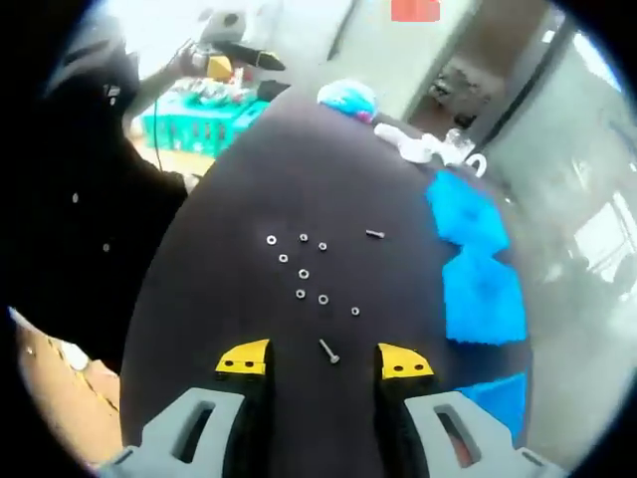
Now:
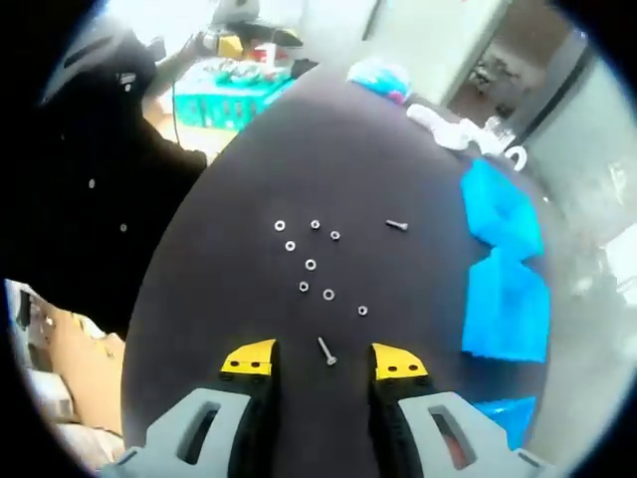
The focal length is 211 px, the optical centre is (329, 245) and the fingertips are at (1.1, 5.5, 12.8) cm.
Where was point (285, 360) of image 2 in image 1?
[278, 360]
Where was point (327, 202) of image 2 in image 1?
[311, 216]
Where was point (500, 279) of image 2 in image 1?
[473, 273]
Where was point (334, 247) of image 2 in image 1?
[323, 257]
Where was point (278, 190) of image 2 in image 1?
[265, 207]
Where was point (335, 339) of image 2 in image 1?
[333, 339]
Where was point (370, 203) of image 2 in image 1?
[350, 216]
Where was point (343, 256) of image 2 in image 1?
[332, 264]
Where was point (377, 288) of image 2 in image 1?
[366, 290]
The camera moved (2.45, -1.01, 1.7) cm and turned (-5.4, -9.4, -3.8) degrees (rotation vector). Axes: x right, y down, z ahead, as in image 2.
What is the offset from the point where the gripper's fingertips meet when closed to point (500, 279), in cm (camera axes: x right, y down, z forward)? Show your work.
In image 1: (473, 273)
Lens distortion: too large to triangulate
Depth by eye ≈ 16.7 cm
Right of the camera ≈ 18.1 cm
Down from the camera ≈ 3.6 cm
From the fingertips = (right, down, depth) - fingertips = (18.1, 3.6, 16.7) - (1.1, 5.5, 12.8) = (17.0, -1.9, 3.9) cm
Between the fingers? no
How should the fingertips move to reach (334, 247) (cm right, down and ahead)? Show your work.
In image 1: (323, 257)
Lens distortion: small
Without the rotation = (323, 257) rotated by (5.4, 9.4, 3.8) degrees = (358, 238)
Parallax in x = 358 - 334 = 24 px
Pixels from centre = 358 - 329 = 29 px
Depth = (focal length · move right - pixels from centre · move ahead) / parallax = (211 · 2.45 - 29 · 1.7) / 24 = (516.95 - 49.3) / 24 = 467.65 / 24 = 19.5 cm
Right of the camera = (x - centre x) · depth / focal length = (334 - 329) · 19.5 / 211 = 0.5 cm
Down from the camera = (y - centre y) · depth / focal length = (247 - 245) · 19.5 / 211 = 0.2 cm
From the fingertips = (right, down, depth) - fingertips = (0.5, 0.2, 19.5) - (1.1, 5.5, 12.8) = (-0.6, -5.3, 6.7) cm
Between the fingers? no
